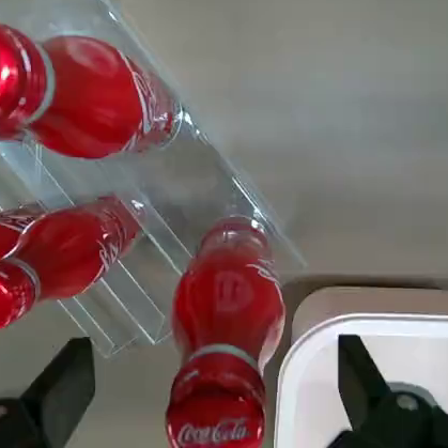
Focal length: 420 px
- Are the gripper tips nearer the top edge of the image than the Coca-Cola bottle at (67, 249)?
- no
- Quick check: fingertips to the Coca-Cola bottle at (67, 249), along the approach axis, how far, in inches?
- 2.8 in
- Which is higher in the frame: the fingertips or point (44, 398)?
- the fingertips
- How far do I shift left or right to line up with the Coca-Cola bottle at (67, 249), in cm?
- left by 8.7 cm
